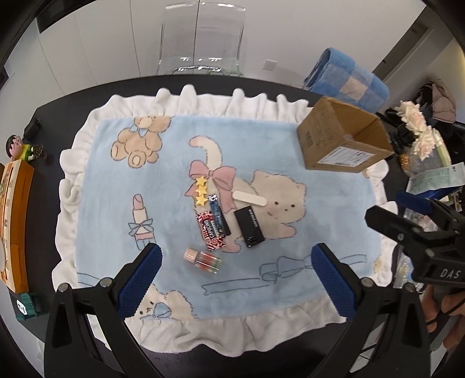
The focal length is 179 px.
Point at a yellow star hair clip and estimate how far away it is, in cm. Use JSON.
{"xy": [201, 189], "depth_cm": 27.9}
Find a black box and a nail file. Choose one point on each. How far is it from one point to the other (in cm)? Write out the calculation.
Black box: pixel (249, 226), depth ≈ 27.6 cm
Nail file: pixel (250, 198), depth ≈ 29.1 cm
Offset across the image ≈ 4.3 cm
Depth offset = 29.1 - 27.6 = 1.5 cm
Distance = sqrt(offset across the image^2 + depth offset^2) = sqrt(4.3^2 + 1.5^2) = 4.6 cm
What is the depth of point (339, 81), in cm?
53.5
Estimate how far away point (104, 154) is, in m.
0.260
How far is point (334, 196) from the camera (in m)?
0.335
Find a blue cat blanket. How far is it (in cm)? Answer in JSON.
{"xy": [313, 238], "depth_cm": 29.7}
